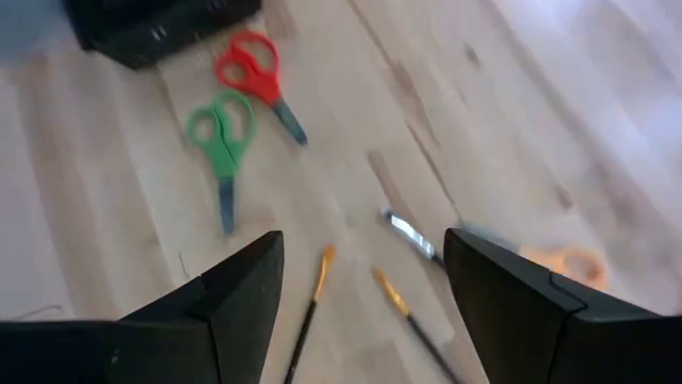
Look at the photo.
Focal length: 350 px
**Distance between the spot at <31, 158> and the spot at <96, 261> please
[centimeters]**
Somewhere around 11.3cm.

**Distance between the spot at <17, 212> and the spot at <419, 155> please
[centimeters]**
Somewhere around 33.2cm.

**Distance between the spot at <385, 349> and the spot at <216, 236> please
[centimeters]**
Somewhere around 15.3cm.

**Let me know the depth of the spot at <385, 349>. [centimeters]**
It's roughly 24.8cm from the lens.

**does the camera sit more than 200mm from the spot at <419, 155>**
Yes.

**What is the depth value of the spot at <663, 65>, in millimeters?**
Looks like 300mm.

